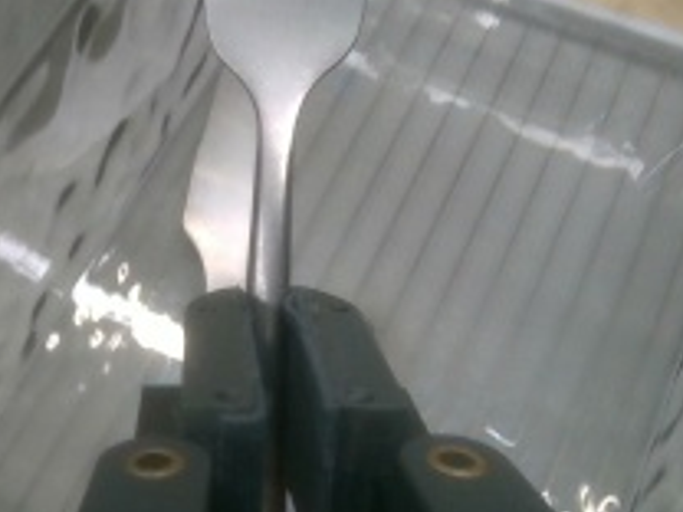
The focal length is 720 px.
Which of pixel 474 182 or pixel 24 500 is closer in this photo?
pixel 24 500

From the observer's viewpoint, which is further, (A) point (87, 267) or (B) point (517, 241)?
(B) point (517, 241)

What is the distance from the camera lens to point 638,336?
203mm

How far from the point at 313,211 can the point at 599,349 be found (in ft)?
0.27

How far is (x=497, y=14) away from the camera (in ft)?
0.79

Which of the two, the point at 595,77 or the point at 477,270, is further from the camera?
the point at 595,77

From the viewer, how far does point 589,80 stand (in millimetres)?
233

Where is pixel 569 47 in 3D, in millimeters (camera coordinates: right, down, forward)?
(67, -63, 237)

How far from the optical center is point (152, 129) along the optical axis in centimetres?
19.3

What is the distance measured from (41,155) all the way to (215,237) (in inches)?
2.49

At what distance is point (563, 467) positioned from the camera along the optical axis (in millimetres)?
187

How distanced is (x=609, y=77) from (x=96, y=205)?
0.16 meters

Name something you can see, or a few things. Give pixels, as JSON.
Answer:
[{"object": "fork", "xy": [280, 4]}]

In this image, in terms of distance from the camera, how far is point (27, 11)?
0.619 feet

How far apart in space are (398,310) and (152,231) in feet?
0.23

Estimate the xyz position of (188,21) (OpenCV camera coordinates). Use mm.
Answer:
(-40, -61, 186)

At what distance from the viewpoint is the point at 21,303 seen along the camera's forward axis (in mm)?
160

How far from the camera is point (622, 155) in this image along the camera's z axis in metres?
0.22
